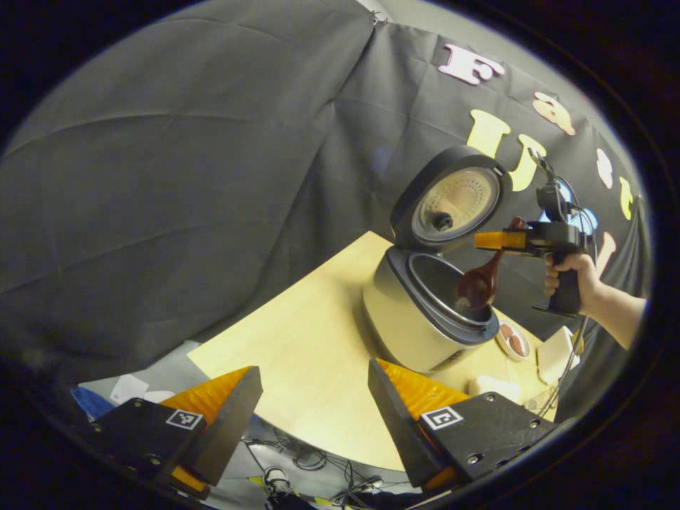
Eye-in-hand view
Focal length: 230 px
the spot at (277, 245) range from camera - 103.6 centimetres
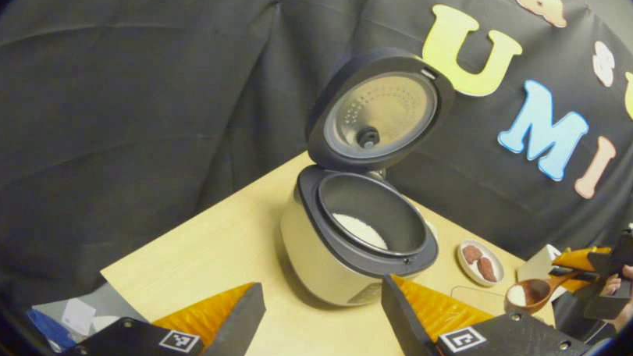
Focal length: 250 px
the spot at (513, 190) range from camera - 78.8 centimetres
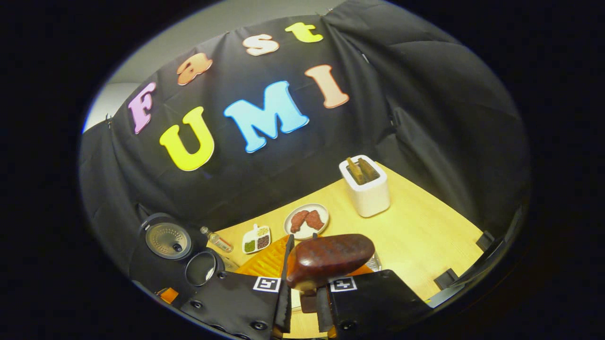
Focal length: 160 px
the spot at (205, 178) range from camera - 75.6 centimetres
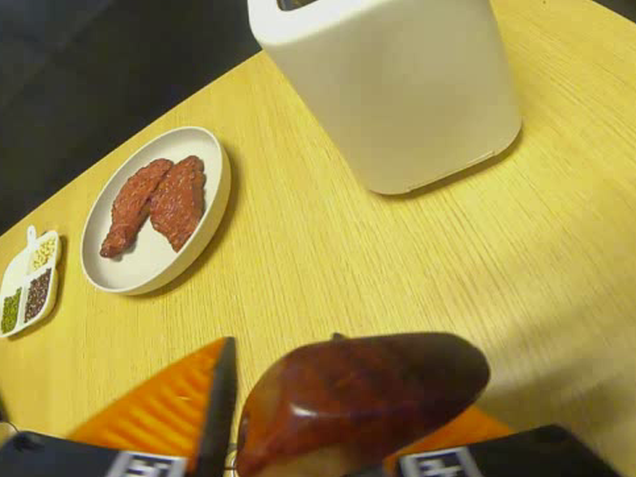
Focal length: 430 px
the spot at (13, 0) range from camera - 42.0 centimetres
